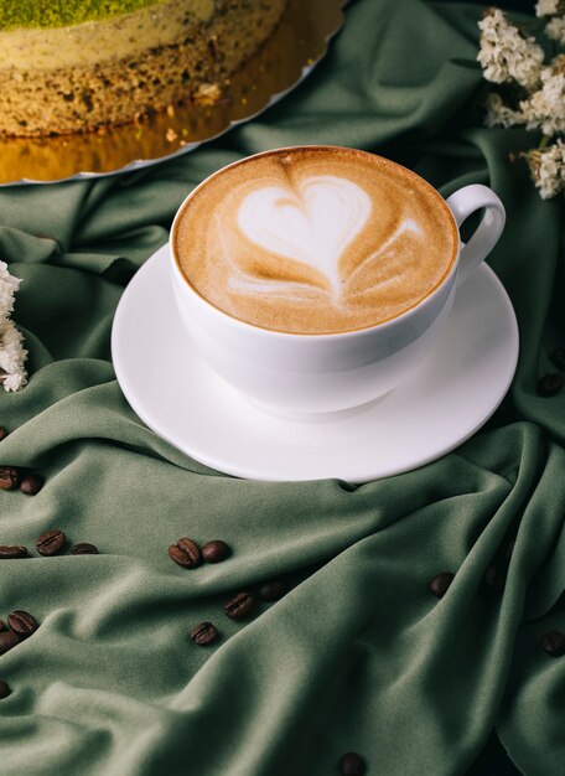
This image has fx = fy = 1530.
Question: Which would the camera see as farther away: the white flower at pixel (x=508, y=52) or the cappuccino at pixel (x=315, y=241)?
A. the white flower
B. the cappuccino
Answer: A. the white flower

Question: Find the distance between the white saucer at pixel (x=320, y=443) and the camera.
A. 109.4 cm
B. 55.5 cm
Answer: B. 55.5 cm

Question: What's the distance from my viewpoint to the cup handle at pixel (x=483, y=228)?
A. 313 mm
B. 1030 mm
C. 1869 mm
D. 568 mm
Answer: D. 568 mm

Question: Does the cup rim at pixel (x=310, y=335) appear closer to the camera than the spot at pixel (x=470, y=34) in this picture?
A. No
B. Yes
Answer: B. Yes

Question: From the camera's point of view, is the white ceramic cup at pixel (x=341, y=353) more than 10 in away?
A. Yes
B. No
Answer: A. Yes

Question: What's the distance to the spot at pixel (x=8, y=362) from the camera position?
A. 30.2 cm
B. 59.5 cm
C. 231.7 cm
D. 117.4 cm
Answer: B. 59.5 cm

